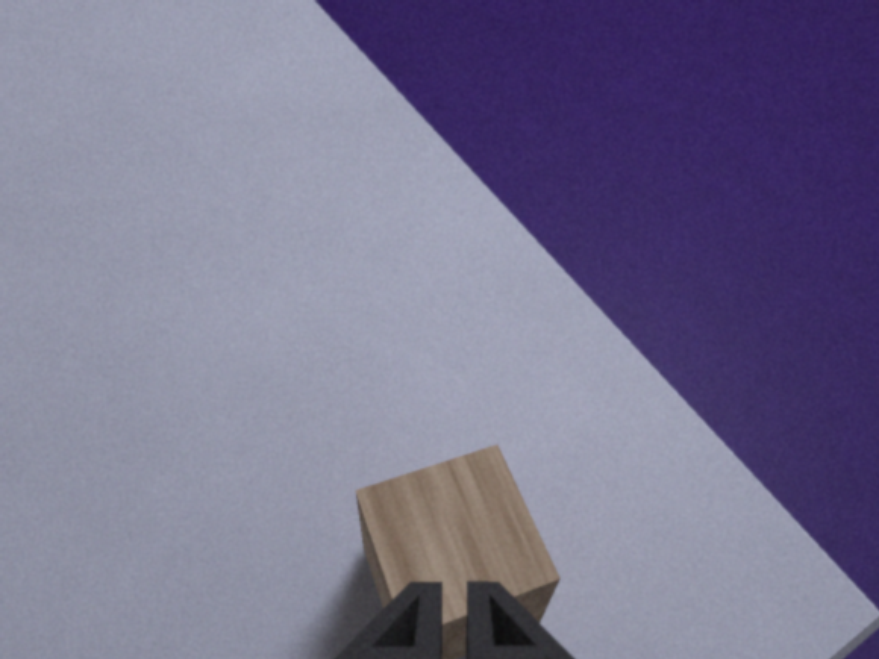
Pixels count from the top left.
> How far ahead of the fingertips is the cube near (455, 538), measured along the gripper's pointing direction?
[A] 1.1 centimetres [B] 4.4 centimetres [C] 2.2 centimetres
[B] 4.4 centimetres
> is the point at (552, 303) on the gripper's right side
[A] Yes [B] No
[A] Yes
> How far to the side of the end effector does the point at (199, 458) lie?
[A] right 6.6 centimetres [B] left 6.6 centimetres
[B] left 6.6 centimetres
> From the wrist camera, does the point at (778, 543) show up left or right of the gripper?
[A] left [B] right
[B] right
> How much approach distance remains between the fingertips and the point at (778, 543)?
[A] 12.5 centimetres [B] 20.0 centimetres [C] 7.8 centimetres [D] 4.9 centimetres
[C] 7.8 centimetres
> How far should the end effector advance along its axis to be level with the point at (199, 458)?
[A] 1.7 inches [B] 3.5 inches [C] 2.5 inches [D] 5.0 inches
[B] 3.5 inches
